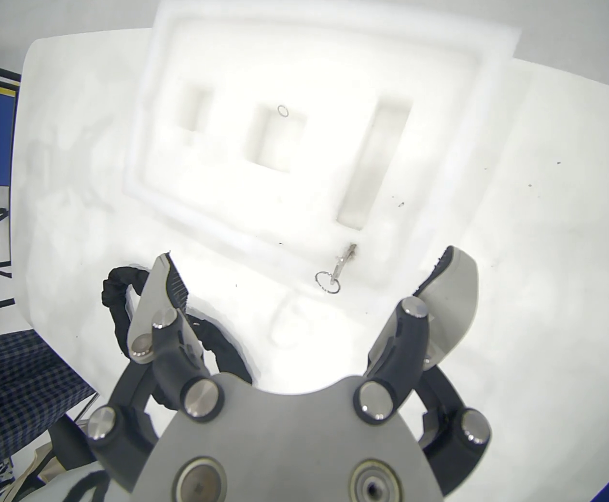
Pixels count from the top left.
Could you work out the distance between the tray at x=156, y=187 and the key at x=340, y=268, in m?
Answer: 0.207
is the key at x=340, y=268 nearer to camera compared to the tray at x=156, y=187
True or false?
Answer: True
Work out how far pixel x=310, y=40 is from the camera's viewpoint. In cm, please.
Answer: 15.6
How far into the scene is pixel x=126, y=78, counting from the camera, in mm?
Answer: 255
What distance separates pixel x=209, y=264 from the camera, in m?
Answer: 0.267
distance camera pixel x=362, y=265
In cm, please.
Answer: 17.6
